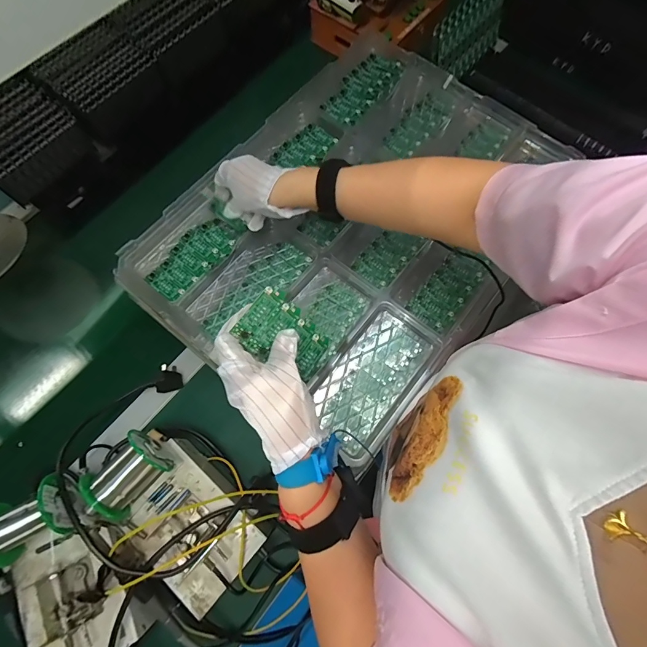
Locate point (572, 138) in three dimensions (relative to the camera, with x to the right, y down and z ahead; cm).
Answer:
(54.5, -40.5, 79.2)

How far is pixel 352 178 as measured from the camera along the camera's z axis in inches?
14.46

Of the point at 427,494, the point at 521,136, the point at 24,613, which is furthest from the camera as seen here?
the point at 521,136

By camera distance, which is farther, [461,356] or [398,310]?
[398,310]

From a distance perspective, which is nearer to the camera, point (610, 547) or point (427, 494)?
point (610, 547)

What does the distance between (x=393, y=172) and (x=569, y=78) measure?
0.797 m

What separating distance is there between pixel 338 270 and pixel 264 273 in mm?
98

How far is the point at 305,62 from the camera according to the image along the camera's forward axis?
0.892 meters

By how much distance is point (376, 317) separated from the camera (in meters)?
0.460

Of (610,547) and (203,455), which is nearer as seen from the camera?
(610,547)

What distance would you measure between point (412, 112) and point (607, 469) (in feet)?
1.903

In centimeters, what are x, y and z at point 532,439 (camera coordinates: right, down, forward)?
(11.6, 6.4, 20.1)

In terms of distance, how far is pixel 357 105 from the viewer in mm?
565

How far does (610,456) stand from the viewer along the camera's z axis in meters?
0.169

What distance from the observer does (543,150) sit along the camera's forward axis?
549 millimetres

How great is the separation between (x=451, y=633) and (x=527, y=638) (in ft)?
0.130

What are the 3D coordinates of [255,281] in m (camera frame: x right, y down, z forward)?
(-0.089, -0.055, 0.475)

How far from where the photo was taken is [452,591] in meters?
0.192

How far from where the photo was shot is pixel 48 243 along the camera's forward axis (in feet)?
2.288

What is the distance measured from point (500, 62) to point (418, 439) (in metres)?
0.915

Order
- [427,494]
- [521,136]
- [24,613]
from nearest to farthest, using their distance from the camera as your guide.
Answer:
[427,494] < [24,613] < [521,136]

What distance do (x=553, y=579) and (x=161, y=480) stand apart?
1.474ft

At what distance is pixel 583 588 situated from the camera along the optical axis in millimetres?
153
